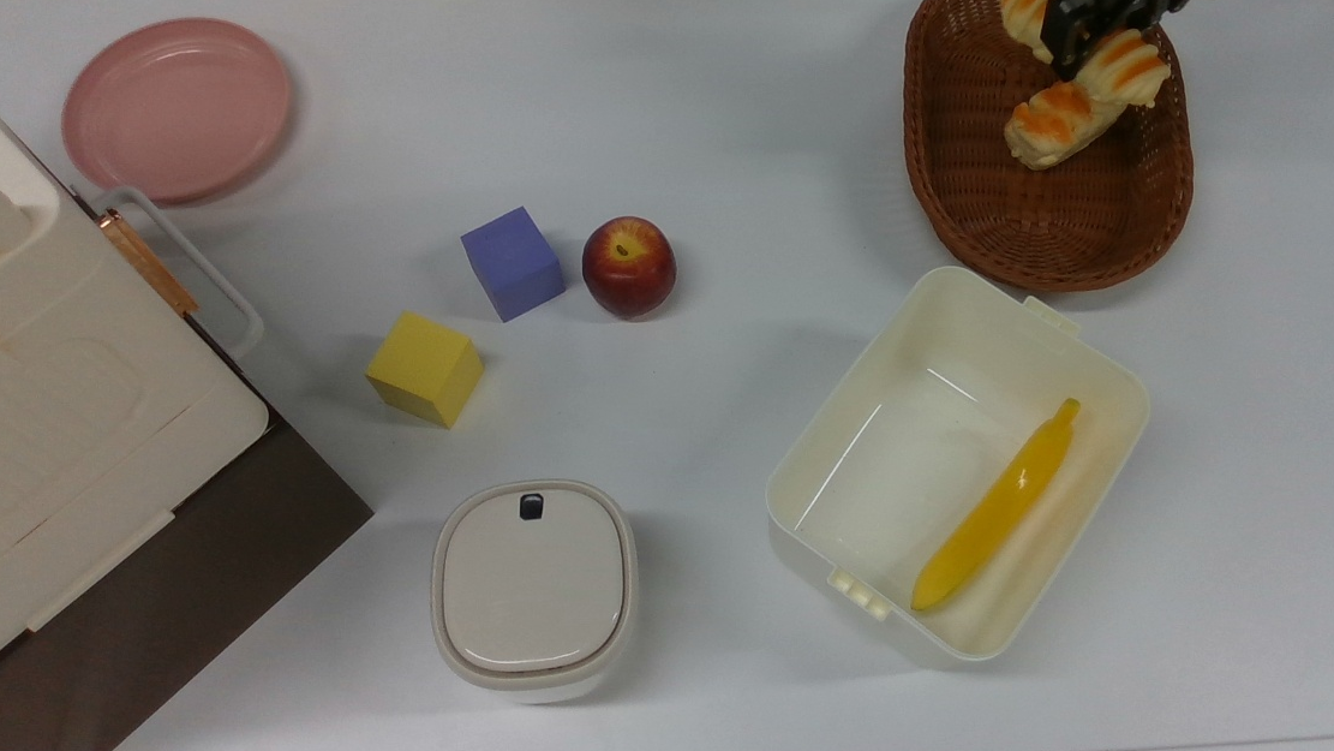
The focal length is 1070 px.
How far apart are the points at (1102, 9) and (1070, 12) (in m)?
0.030
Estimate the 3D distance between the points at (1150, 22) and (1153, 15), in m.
0.020
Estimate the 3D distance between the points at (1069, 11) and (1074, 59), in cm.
7.7
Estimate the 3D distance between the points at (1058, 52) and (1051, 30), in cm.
1.8
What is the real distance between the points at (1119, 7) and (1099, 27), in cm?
2.2
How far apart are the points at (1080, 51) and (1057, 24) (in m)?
0.041
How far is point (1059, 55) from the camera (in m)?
0.802
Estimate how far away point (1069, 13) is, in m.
0.760
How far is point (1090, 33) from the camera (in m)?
0.800
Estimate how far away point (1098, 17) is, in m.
0.801
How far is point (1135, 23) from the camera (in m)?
0.840
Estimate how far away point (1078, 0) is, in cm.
76.1
